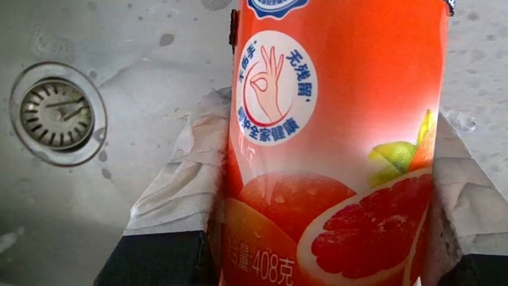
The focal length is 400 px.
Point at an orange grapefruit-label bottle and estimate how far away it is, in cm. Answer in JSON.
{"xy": [341, 45], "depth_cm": 8.7}
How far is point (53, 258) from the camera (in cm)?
46.9
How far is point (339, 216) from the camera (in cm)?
9.0
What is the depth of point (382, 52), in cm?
8.8
